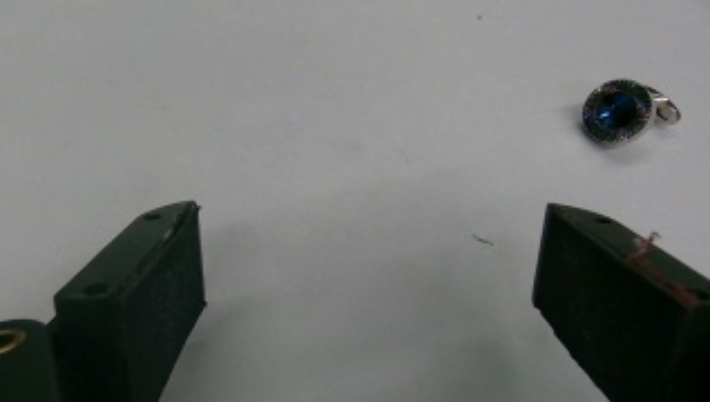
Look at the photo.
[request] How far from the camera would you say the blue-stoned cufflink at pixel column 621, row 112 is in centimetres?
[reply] 14.7cm
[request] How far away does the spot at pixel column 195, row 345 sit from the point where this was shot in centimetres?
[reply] 10.4cm
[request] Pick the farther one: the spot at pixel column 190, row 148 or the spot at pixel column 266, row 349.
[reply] the spot at pixel column 190, row 148
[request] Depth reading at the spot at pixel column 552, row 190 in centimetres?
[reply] 13.9cm
